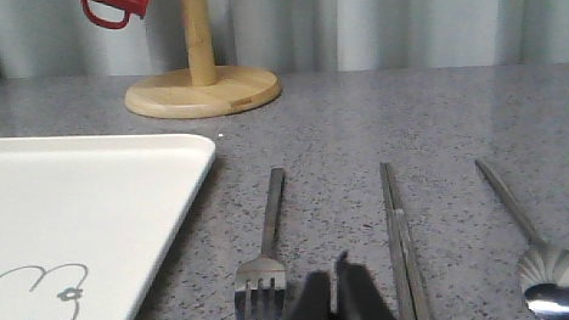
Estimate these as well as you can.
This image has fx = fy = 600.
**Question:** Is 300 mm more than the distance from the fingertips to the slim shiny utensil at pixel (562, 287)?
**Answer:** yes

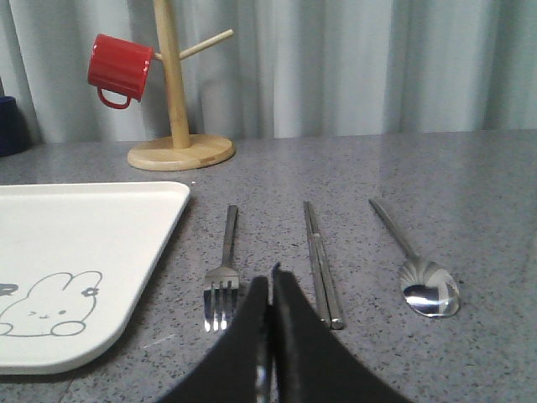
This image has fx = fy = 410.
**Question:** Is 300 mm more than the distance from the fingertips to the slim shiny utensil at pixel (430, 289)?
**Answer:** yes

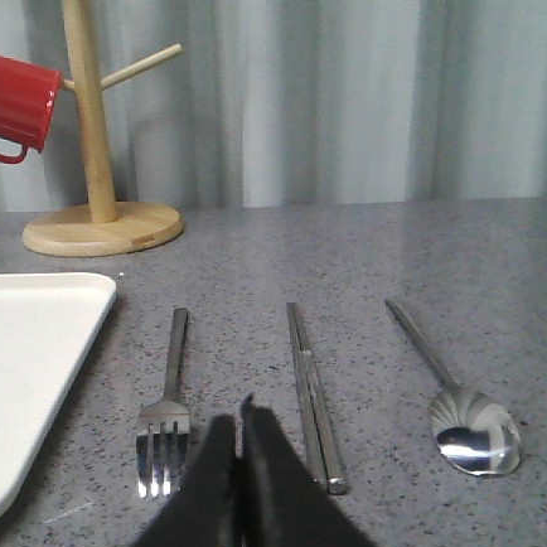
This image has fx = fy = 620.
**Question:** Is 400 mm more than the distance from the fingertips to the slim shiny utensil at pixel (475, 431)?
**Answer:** yes

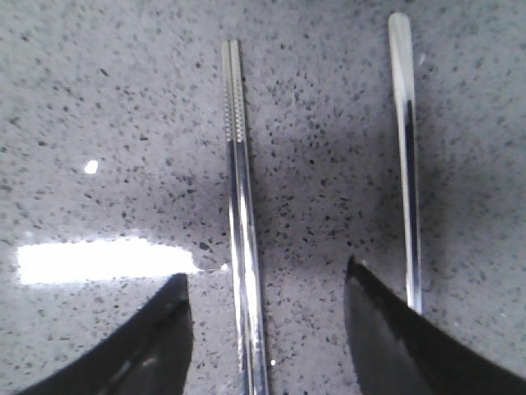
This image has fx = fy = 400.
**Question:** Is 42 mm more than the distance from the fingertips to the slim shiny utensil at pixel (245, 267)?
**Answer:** no

